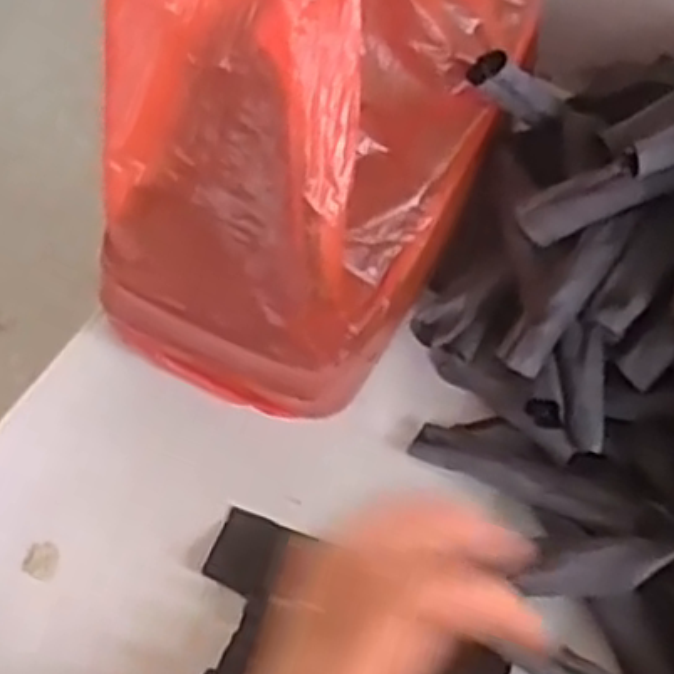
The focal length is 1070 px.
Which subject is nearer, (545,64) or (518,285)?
(518,285)

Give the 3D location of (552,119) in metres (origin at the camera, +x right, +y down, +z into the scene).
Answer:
(0.153, -0.155, 0.760)

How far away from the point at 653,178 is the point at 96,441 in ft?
1.332

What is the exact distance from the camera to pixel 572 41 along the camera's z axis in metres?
0.891

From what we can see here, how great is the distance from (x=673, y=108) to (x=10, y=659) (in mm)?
557

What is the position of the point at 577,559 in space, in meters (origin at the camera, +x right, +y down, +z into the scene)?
(0.146, 0.134, 0.664)

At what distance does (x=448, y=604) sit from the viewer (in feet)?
1.147

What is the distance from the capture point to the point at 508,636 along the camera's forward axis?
1.167ft

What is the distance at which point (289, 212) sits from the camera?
62.3cm

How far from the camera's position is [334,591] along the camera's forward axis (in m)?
0.361

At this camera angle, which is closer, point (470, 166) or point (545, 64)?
point (470, 166)

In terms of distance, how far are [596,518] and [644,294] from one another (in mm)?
144

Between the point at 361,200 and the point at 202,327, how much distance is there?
0.134 meters

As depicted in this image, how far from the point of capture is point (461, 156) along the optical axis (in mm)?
724

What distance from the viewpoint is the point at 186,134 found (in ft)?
2.115

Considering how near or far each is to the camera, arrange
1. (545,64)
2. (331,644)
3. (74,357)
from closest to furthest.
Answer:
(331,644) → (74,357) → (545,64)

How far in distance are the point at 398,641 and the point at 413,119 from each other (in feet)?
1.457

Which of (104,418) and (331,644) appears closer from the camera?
(331,644)

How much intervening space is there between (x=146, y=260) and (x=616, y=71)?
433mm

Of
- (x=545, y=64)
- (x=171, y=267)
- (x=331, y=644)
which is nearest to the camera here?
(x=331, y=644)

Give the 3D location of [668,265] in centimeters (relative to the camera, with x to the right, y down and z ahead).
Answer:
(20.9, -4.5, 68.1)

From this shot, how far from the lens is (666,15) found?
0.835 metres

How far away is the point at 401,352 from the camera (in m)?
0.783
